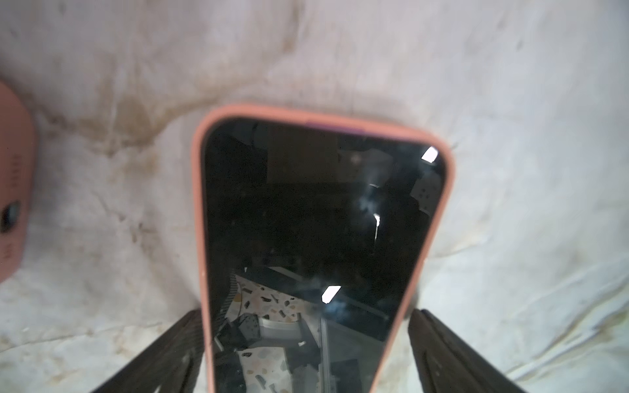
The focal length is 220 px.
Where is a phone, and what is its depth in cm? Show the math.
Location: (322, 193)
Endpoints: (198, 248), (427, 248)
Size in pixels = 427 - 198 = 229 px
True size ≈ 8.4 cm
Distance from the camera = focal length · true size / size in pixels = 220 · 8.4 / 229 = 8.1 cm
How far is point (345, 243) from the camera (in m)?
0.080
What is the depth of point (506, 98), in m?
0.068
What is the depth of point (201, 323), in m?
0.091
